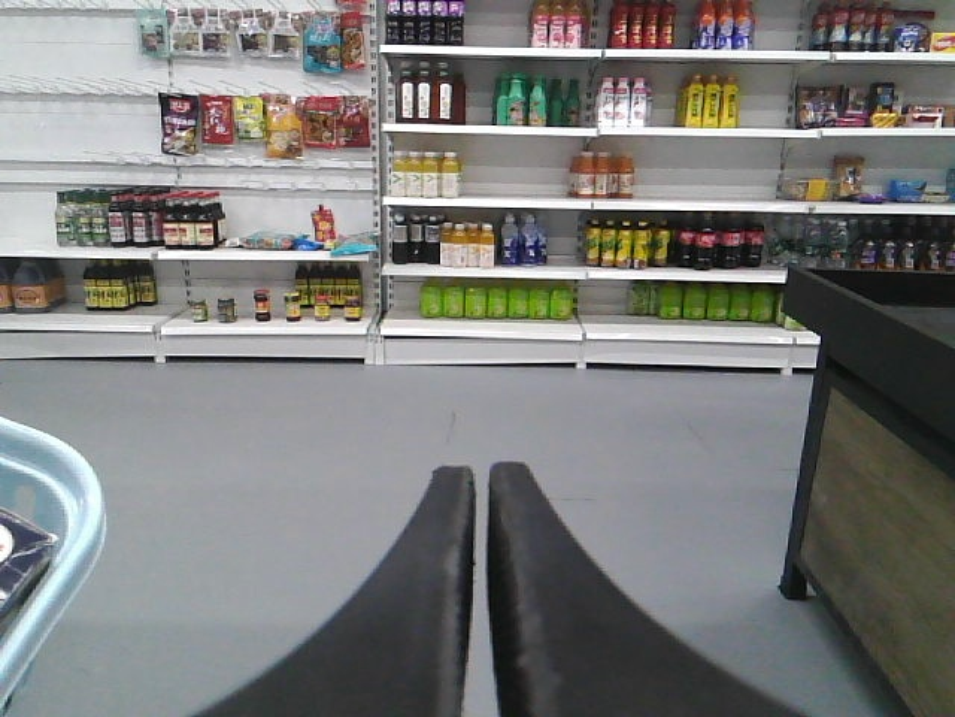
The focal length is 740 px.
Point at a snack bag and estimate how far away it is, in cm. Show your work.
Location: (176, 108)
Endpoints: (179, 94), (179, 154)
Size in the image = 154 − 94 = 60 px
Real size ≈ 25.6 cm
Distance = focal length × real size ÷ size in the image = 740 × 25.6 ÷ 60 = 315.7 cm
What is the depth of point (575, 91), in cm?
323.6
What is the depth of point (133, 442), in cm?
246.1
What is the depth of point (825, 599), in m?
1.518
